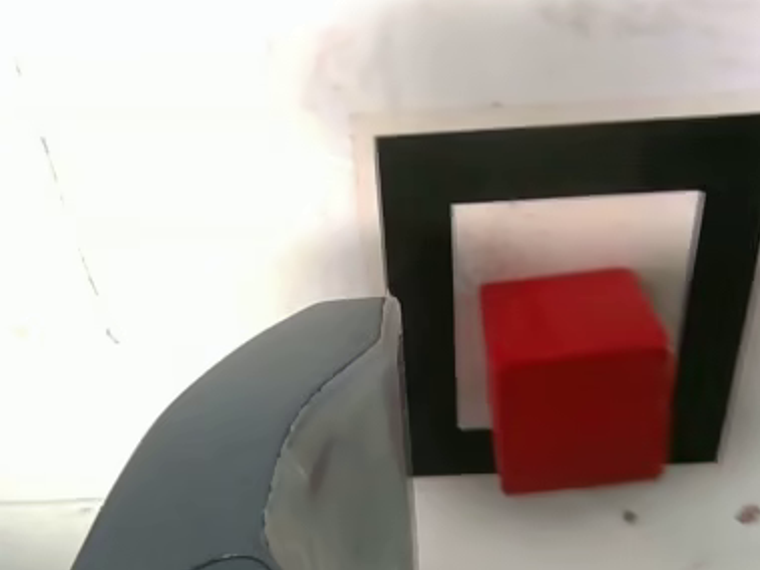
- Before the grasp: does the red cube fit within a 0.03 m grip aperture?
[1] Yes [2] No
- 2
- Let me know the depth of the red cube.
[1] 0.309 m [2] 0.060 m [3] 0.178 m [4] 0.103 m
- 3
